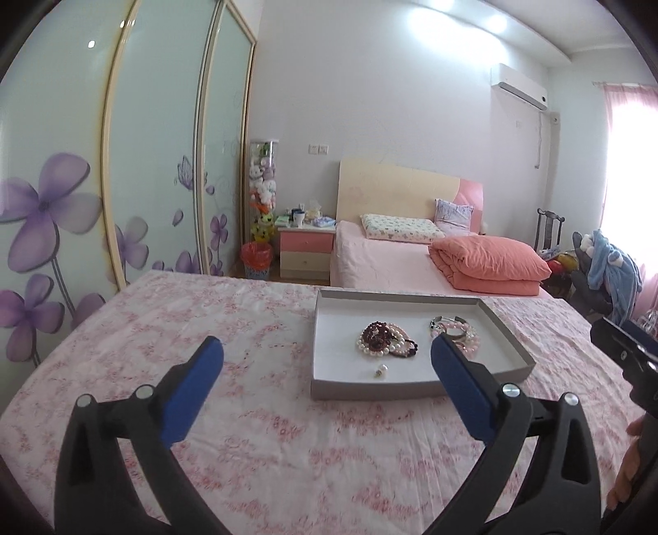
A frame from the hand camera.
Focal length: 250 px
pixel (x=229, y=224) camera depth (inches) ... 77.3
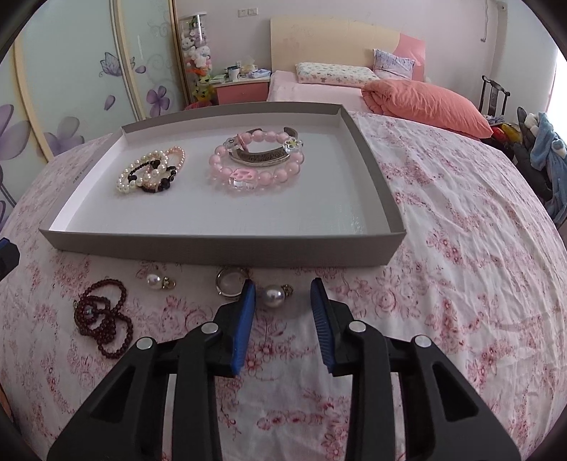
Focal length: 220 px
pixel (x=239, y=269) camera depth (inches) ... 5.3
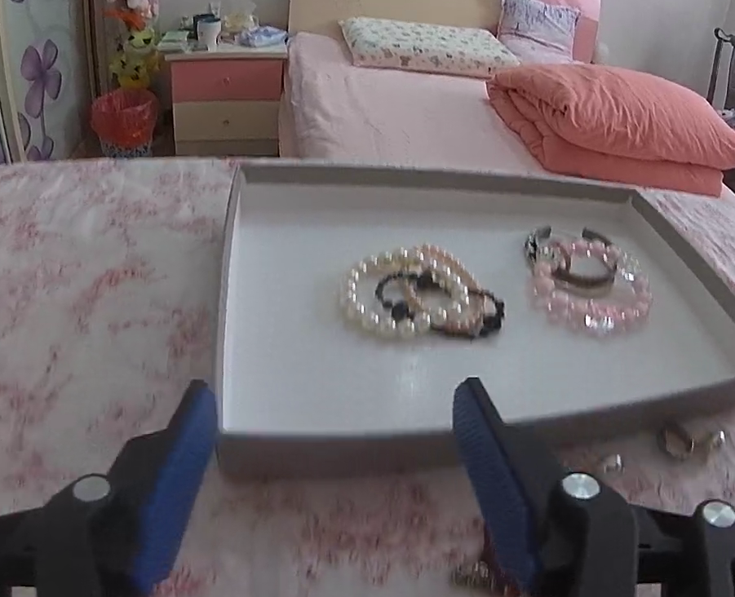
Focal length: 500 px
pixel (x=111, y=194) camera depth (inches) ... 13.0
